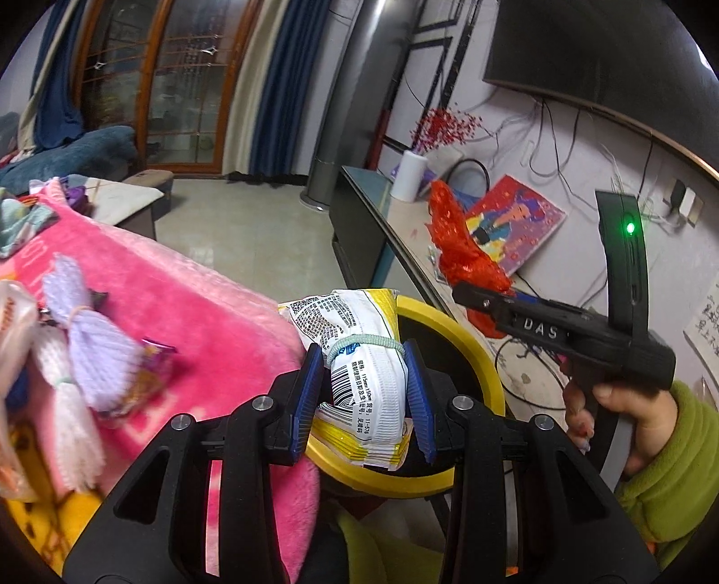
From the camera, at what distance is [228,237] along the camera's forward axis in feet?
4.34

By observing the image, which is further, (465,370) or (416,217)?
(416,217)

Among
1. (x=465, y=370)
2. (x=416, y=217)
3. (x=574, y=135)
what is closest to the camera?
(x=465, y=370)

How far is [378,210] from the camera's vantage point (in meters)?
0.90

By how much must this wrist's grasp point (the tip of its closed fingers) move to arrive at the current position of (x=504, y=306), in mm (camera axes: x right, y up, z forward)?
(87, 23, 19)

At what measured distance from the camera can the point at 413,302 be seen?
0.40 m

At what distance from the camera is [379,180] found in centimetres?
121.5

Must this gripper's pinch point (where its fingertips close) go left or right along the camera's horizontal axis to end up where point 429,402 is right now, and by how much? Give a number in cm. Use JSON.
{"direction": "right", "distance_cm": 2.2}

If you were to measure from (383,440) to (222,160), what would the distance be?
7.092 feet

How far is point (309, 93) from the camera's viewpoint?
166.1cm

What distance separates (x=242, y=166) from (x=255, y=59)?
82.4 cm

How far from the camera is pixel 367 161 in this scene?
1836 millimetres

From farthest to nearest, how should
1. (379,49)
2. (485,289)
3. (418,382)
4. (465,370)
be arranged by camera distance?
1. (379,49)
2. (465,370)
3. (485,289)
4. (418,382)

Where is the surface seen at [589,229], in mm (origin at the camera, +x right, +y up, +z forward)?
(642, 157, 561)

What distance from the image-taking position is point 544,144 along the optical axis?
66.3 cm

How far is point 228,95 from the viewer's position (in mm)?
1591

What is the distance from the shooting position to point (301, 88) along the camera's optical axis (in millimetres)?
1554

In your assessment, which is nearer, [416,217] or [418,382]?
[418,382]

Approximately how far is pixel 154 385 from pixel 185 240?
1331 millimetres

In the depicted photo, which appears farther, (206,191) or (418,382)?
(206,191)

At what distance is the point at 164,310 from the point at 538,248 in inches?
36.24

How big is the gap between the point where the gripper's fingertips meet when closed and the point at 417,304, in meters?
0.28

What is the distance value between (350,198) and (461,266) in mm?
988

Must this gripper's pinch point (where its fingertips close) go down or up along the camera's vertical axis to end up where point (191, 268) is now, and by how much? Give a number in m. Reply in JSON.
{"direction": "up", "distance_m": 0.054}

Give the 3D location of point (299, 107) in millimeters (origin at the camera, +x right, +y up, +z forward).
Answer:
(-424, 1273, 1645)

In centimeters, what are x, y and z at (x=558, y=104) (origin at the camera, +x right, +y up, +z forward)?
(64.4, 58.6, 56.7)

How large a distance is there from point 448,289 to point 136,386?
0.60 m
